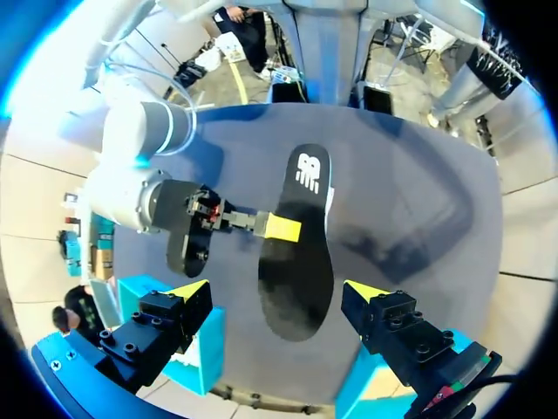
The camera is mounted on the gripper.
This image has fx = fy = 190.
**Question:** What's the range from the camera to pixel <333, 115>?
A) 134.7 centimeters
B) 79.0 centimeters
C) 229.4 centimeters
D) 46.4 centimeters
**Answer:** D) 46.4 centimeters

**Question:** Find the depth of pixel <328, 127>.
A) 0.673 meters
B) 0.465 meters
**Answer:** B) 0.465 meters

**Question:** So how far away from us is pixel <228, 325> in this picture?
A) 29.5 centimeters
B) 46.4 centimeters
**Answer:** B) 46.4 centimeters

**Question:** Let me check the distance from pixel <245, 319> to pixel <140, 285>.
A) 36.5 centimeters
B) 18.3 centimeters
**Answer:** A) 36.5 centimeters

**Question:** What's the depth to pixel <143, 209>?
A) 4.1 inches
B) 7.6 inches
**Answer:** B) 7.6 inches

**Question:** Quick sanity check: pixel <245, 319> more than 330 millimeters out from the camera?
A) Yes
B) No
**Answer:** A) Yes

